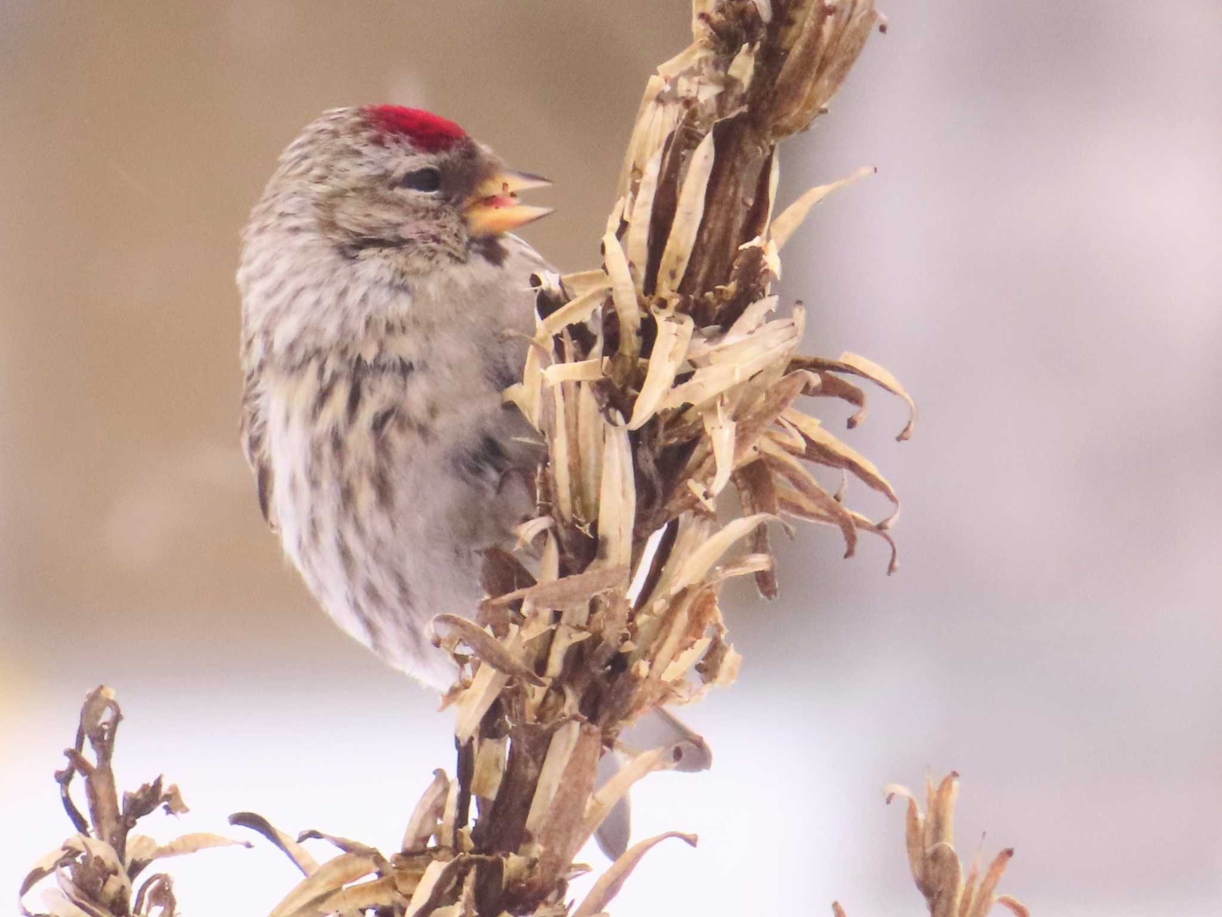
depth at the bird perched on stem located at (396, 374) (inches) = 10.0
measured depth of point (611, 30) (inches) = 12.4
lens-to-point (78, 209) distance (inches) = 12.8
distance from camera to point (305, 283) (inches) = 10.4
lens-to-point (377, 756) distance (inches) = 12.5
